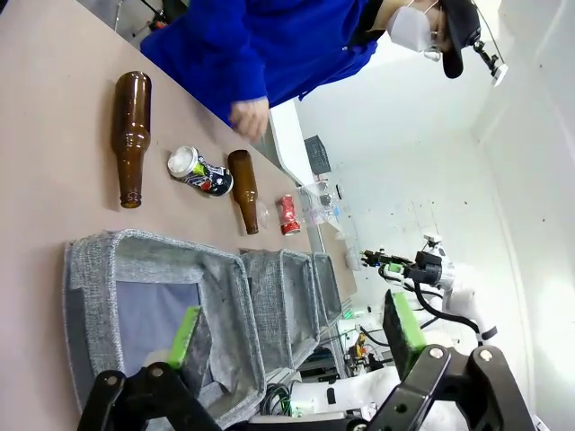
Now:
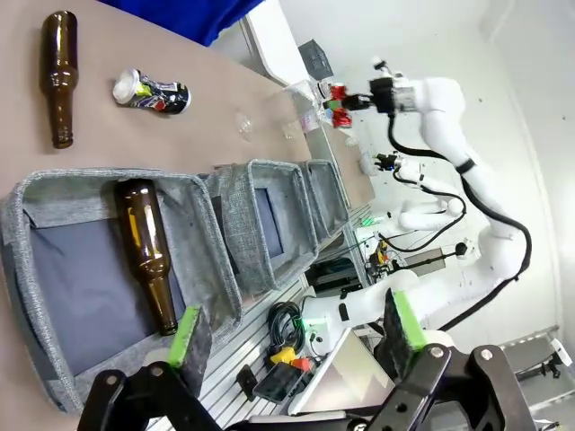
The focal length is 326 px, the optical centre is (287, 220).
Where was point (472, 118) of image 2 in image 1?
[456, 219]
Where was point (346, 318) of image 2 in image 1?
[333, 401]
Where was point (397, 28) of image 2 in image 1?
[394, 129]
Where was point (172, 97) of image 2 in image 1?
[219, 180]
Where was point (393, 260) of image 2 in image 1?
[370, 354]
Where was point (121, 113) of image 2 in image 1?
[173, 185]
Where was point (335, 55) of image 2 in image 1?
[333, 151]
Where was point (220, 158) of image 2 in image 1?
[244, 242]
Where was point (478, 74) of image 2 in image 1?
[465, 177]
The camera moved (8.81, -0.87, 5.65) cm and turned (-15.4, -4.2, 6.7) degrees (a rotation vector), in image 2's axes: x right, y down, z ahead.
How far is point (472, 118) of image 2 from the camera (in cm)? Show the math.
Same point in image 1: (456, 219)
Lens distortion: too large to triangulate
Estimated depth ≈ 292.2 cm
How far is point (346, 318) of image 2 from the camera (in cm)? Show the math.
Same point in image 1: (333, 401)
Lens distortion: too large to triangulate
Estimated depth ≈ 98.7 cm
